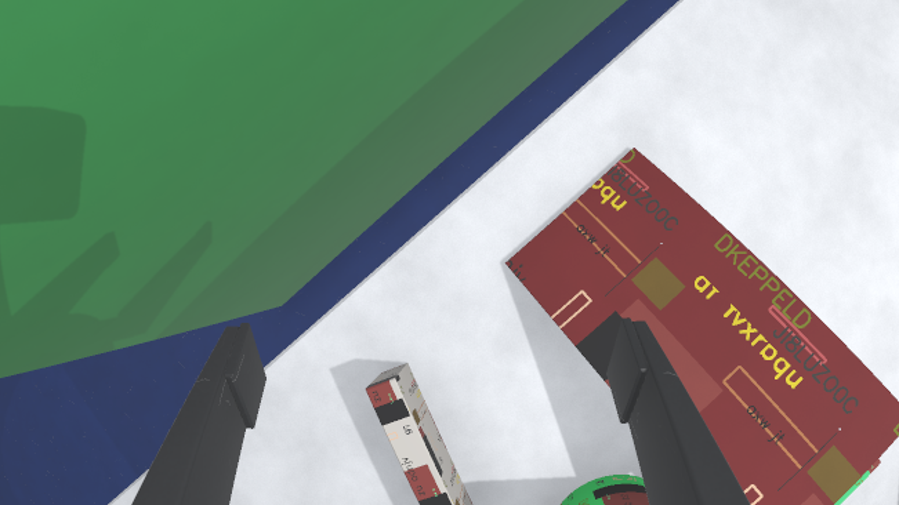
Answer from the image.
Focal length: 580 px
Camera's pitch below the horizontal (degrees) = 84
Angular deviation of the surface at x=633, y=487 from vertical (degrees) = 2
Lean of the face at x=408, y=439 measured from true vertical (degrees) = 90
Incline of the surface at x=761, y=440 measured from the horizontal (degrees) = 29
